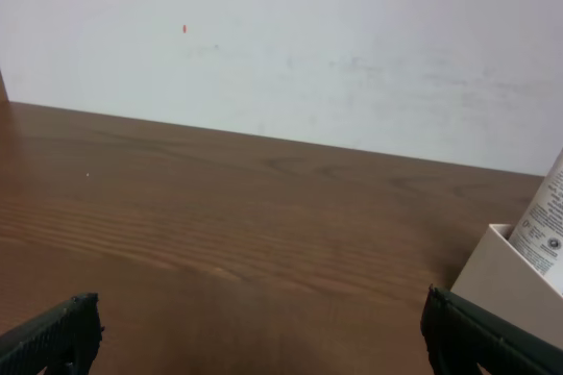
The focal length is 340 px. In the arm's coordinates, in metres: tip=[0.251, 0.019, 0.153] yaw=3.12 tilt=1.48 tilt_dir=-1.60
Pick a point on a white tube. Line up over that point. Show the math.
White tube: pixel (547, 238)
Spot straight below the gripper: below the image
Error right in the image ≈ 0.215 m
Error up in the image ≈ 0.122 m
Image right, in the arm's axes = (cos(yaw), sin(yaw)) = (cos(3.12), sin(3.12)) = (-1.000, 0.022)
Image up, in the arm's axes = (-sin(yaw), cos(yaw)) = (-0.022, -1.000)
Move = error right × image right + error up × image up = 0.215 × (-1.000, 0.022) + 0.122 × (-0.022, -1.000) = (-0.218, -0.117) m
Goal = tip + move = (0.251, 0.019) + (-0.218, -0.117) = (0.033, -0.098) m
Distance to move = √((-0.218)² + (-0.117)²) = 0.247 m
Already lined up (within 0.02 m)? 0.247 ≥ 0.02, so no
